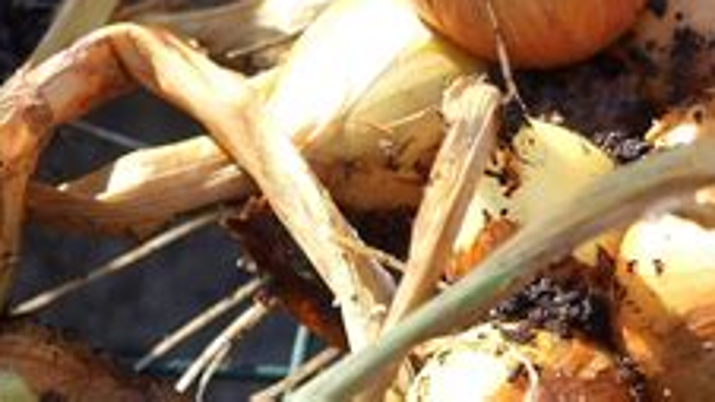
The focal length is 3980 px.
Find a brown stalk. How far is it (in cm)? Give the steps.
Position in the image: (245, 150)
Opposite edges: (109, 26), (387, 295)
Size in the image = √((387 - 109)² + (295 - 26)²) = 387 px
True size ≈ 9.8 cm
Depth = focal length · true size / size in the image = 3980 · 9.8 / 387 = 100.8 cm
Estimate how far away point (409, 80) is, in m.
1.01
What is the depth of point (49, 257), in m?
1.36
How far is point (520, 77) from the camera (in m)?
1.02
